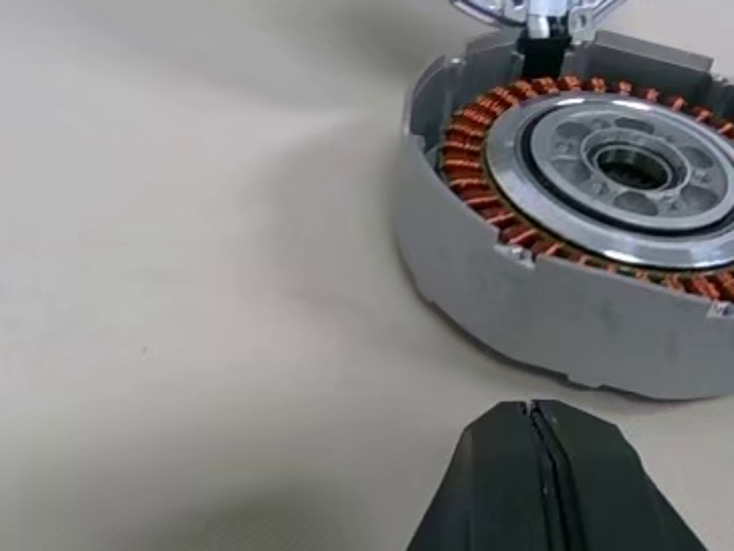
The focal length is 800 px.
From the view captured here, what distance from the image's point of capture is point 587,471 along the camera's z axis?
73 millimetres

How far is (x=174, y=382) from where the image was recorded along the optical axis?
138 mm

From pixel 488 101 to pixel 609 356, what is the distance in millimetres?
69

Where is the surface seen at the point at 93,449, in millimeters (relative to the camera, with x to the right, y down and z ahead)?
(-42, 27, 127)

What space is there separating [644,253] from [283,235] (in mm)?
73

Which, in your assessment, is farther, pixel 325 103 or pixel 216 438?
pixel 325 103

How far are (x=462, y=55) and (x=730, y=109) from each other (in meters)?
0.064

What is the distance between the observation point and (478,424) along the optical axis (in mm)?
90

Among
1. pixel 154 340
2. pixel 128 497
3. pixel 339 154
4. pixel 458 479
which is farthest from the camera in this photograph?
pixel 339 154

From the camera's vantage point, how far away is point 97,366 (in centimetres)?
14.0

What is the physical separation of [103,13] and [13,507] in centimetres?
15.2

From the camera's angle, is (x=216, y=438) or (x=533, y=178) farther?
(x=533, y=178)

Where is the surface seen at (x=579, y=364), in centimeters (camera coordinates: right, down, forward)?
(3.7, 1.5, 13.5)

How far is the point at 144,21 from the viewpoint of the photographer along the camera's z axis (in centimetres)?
22.9

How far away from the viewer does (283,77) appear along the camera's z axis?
0.215 m

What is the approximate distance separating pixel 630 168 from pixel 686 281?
0.116ft

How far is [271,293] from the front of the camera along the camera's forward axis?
0.512 feet

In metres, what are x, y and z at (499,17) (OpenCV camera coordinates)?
(0.030, -0.058, 0.184)

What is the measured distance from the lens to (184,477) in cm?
12.4

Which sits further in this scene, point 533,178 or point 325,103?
point 325,103

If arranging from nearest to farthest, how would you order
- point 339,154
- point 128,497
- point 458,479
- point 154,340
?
point 458,479, point 128,497, point 154,340, point 339,154

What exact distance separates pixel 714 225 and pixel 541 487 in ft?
0.311

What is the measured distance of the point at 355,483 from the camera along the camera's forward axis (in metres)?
0.125
